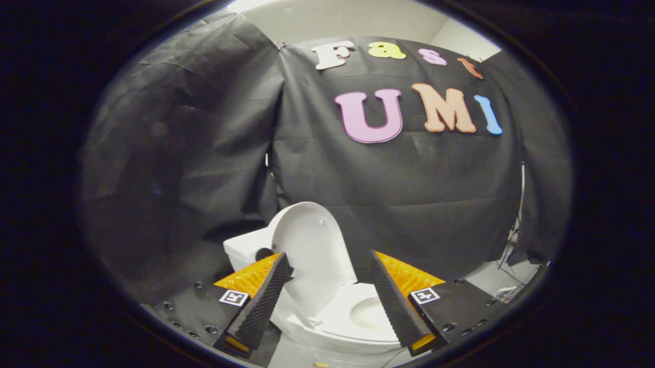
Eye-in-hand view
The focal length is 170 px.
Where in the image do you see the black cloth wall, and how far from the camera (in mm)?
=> (399,204), 697 mm
